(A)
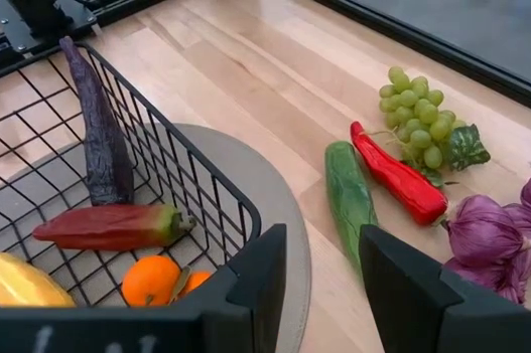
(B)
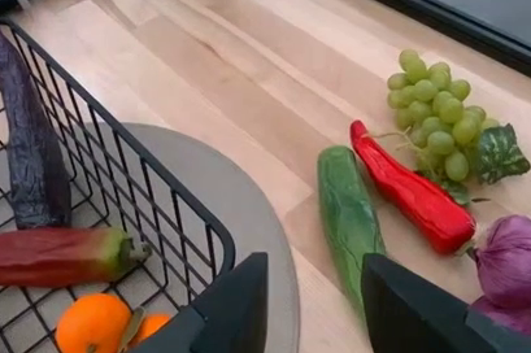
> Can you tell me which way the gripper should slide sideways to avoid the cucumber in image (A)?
Left.
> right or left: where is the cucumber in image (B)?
Right.
